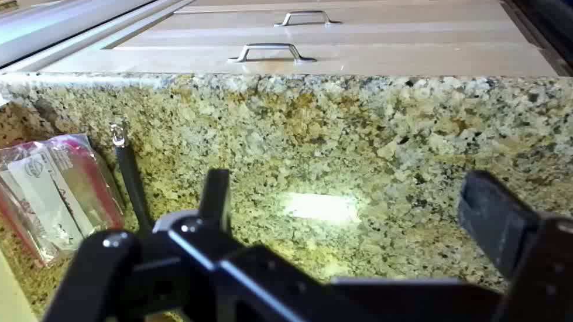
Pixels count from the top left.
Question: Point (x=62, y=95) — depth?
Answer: 22.6 inches.

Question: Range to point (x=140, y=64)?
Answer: 23.4 inches.

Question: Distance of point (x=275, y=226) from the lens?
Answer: 23.8 inches.

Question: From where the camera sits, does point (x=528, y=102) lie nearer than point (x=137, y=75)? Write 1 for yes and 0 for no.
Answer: 1

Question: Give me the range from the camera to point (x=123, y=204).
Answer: 25.5 inches.

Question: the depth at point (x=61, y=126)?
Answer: 23.8 inches.

